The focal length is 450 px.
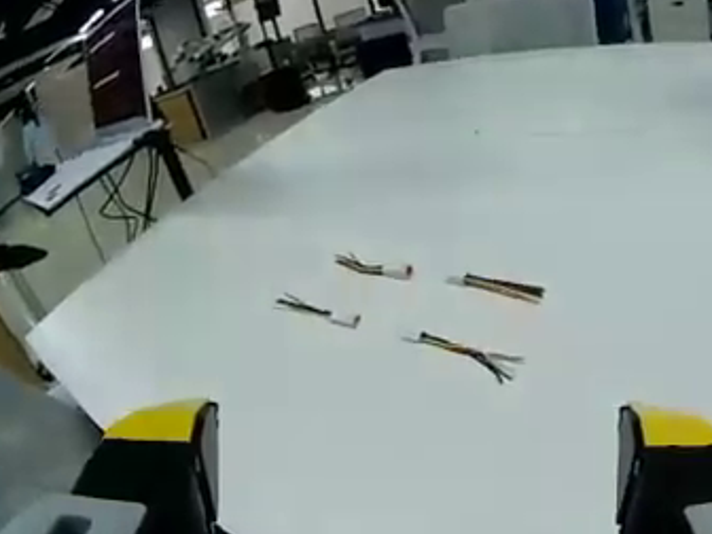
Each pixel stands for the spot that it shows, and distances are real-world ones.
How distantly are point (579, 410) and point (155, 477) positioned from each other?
0.752 ft

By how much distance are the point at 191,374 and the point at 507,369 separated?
264 millimetres

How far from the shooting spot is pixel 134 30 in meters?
0.65

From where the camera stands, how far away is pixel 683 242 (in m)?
0.30

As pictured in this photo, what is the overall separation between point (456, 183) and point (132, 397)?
419 millimetres

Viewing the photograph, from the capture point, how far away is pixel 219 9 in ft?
18.35

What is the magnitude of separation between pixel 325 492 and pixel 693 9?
3.03m

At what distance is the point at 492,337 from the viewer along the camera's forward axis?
0.30 meters

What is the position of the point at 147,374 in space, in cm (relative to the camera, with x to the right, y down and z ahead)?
(-20.2, 10.6, 39.3)

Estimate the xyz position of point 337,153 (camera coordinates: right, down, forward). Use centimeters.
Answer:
(-3.2, -18.7, 73.1)

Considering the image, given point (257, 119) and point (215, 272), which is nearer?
point (215, 272)

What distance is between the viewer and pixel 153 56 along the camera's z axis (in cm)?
541.1

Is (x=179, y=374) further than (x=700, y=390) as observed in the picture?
Yes

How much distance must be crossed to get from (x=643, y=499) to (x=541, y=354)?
218 millimetres

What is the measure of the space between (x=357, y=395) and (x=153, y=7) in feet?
22.57

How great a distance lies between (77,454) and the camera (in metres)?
0.30

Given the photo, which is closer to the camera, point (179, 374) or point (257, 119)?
point (179, 374)

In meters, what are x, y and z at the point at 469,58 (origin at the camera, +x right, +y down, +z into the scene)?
(0.311, -0.584, 1.134)

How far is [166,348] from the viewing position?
418mm

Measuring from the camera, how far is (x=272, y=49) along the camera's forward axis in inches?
198.92

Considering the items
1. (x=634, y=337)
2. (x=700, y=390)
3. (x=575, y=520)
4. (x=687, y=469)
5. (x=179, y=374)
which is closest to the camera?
(x=687, y=469)

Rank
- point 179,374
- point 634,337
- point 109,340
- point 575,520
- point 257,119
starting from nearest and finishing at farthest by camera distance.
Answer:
point 575,520 → point 634,337 → point 179,374 → point 109,340 → point 257,119

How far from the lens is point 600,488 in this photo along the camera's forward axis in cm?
18.6
